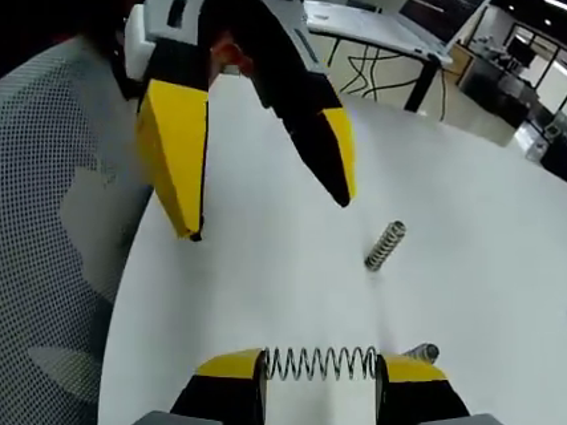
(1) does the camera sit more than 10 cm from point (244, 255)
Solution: Yes.
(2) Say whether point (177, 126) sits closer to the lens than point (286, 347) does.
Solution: Yes.
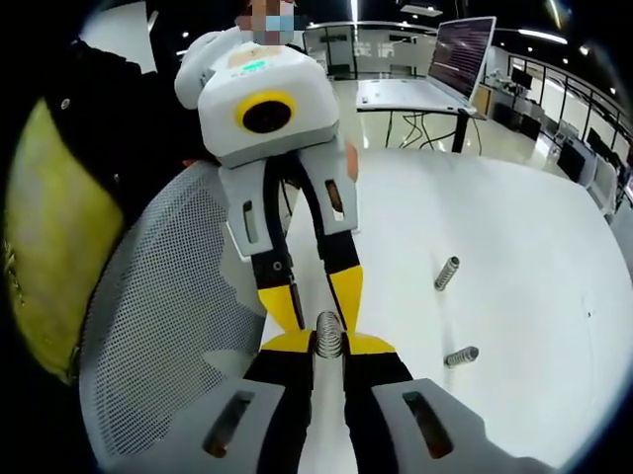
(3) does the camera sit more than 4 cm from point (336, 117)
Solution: Yes.
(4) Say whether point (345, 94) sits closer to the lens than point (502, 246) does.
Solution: No.
